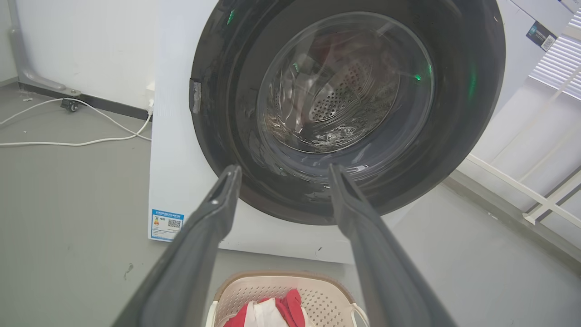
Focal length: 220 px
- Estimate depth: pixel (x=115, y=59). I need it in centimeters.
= 84.6
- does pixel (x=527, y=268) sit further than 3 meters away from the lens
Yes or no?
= no
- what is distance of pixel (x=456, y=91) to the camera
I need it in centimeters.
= 35.4
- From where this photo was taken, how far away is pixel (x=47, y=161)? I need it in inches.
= 25.9
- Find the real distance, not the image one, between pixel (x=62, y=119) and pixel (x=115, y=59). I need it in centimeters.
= 31.4
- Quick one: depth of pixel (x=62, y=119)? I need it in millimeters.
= 825
